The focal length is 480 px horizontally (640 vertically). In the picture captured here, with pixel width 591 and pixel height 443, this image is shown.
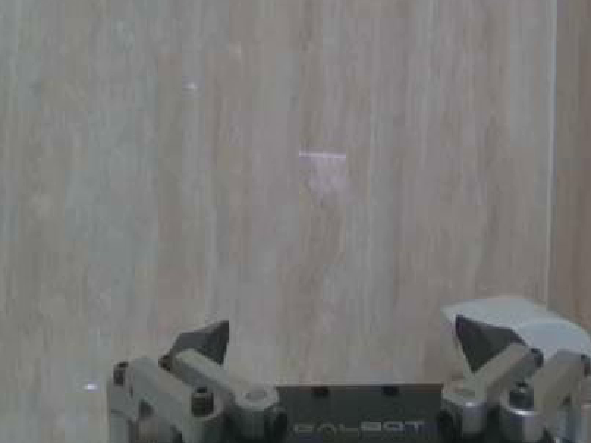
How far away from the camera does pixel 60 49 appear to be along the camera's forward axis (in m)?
0.55

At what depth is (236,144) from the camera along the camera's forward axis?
54.7 cm

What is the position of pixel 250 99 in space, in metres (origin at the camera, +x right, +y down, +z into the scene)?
(-0.052, -0.107, 0.548)

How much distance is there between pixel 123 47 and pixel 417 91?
0.34 meters

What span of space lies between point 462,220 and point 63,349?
1.512 feet

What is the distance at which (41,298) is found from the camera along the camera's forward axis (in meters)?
0.55

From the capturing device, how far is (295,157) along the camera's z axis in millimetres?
546

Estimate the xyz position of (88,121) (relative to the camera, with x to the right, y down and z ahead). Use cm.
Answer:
(-23.3, -8.6, 54.7)

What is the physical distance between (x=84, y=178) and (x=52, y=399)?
0.608 feet

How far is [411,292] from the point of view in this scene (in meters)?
0.54

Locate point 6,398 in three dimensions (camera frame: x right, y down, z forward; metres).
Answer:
(-0.312, 0.143, 0.541)

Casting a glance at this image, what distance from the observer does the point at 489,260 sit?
21.18 inches

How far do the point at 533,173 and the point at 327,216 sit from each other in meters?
0.25

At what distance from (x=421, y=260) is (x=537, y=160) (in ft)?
0.55

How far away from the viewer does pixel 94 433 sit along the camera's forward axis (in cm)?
53.9

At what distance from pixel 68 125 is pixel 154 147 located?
0.320 feet

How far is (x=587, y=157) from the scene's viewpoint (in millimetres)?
515

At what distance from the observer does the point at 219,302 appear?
1.786ft
